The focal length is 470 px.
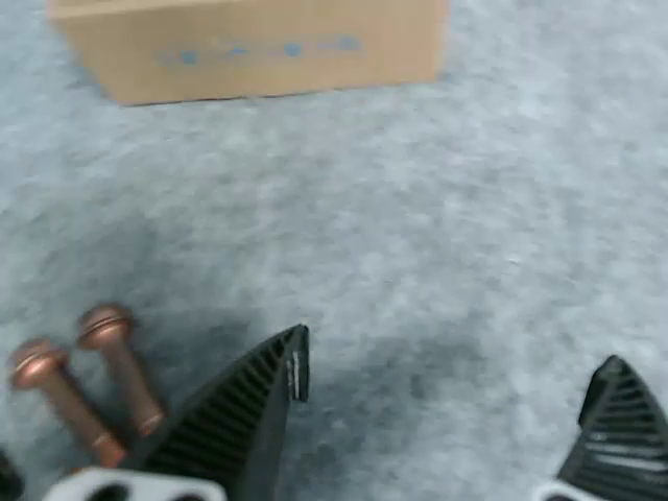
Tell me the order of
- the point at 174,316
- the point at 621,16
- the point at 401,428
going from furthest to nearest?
the point at 621,16
the point at 174,316
the point at 401,428

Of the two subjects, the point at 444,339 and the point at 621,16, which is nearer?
the point at 444,339

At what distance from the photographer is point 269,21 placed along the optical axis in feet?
0.574

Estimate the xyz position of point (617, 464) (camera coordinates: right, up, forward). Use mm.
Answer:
(46, -36, 79)

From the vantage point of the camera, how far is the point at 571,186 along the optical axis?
0.568 feet

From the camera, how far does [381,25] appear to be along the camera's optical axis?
179 millimetres

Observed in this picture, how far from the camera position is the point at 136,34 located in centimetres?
17.8

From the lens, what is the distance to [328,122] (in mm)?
196

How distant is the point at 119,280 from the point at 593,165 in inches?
7.19

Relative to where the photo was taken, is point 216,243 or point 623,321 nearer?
point 623,321

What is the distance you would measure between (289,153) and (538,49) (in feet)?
0.375

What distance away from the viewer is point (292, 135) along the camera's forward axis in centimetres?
19.6

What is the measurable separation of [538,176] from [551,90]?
0.042m

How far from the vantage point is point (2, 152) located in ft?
0.688

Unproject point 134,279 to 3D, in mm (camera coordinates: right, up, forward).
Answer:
(-80, -11, 178)

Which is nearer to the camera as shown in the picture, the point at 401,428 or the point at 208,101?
the point at 401,428

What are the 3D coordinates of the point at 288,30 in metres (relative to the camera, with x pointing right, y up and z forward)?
(-0.022, 0.083, 0.179)

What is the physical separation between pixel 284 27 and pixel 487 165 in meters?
0.093

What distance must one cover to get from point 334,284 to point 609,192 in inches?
4.12

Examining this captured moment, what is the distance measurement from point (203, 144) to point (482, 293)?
12.9 cm

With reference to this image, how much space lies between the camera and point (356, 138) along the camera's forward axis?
7.55 inches

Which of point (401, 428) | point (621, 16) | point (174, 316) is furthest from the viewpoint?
point (621, 16)

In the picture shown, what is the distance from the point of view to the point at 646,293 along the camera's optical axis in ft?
0.510
